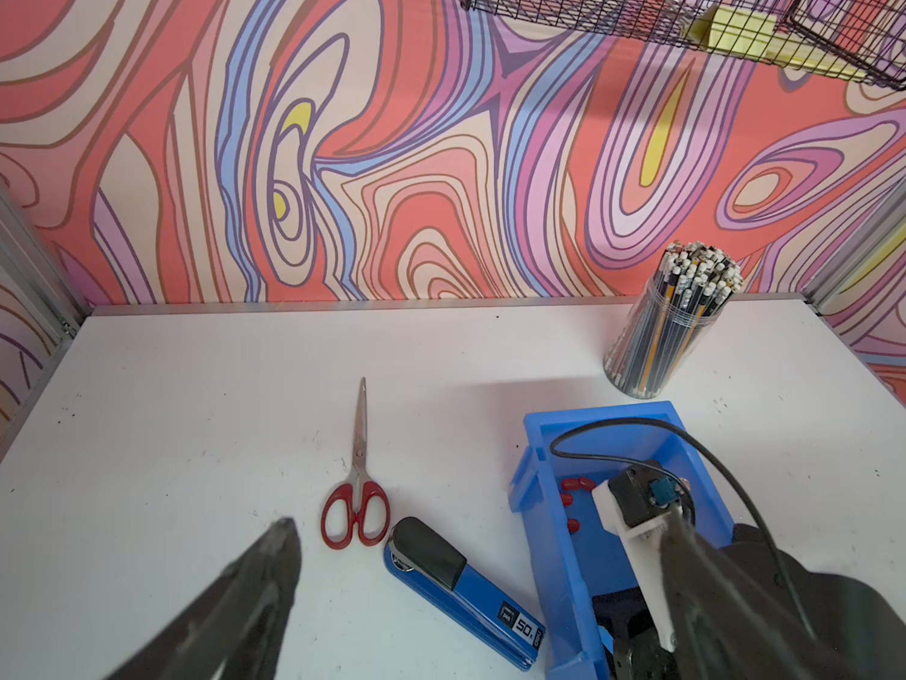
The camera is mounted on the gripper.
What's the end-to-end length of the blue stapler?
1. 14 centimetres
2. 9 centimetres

1

